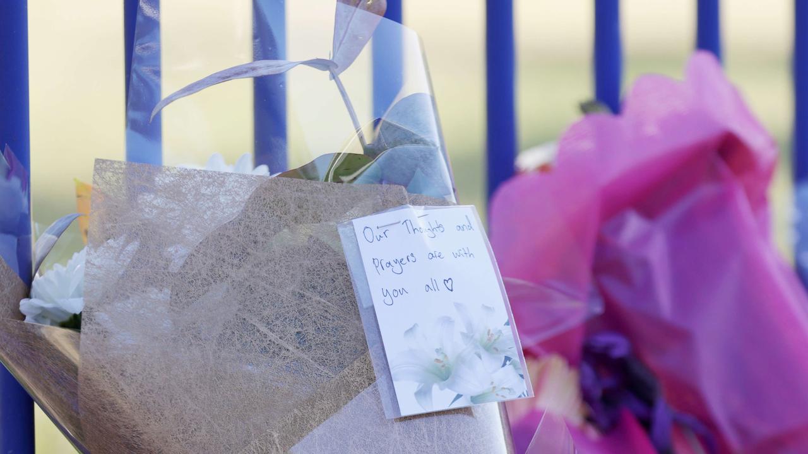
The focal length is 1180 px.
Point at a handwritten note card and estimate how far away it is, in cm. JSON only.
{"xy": [440, 308], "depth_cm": 57.9}
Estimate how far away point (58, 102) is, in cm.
62.8
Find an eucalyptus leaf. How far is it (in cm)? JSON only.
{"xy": [242, 74], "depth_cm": 60.5}
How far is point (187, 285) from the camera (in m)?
0.57
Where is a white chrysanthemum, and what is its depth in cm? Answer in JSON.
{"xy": [235, 168], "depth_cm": 60.5}
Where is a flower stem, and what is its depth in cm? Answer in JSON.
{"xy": [350, 110], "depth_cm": 61.5}
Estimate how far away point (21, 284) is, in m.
0.61
